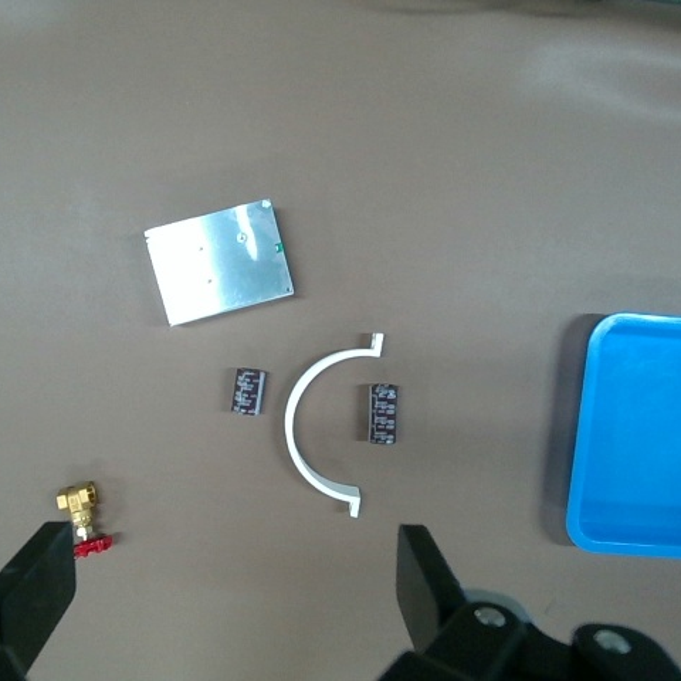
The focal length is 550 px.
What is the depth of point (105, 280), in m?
0.589
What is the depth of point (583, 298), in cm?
60.5
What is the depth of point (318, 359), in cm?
60.3
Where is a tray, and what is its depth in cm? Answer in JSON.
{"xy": [650, 433], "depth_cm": 61.6}
